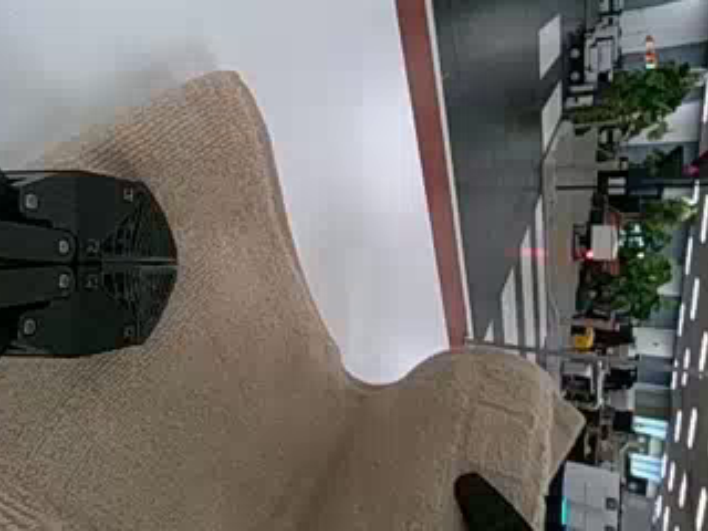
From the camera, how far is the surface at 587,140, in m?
roughly 7.204 m
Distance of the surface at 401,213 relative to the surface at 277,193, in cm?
roughly 20.9 cm
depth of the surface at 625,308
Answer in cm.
roughly 762.4 cm
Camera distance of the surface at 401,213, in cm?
roughly 44.8 cm
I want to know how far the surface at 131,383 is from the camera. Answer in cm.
roughly 21.0 cm
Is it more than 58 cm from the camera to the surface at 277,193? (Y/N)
N
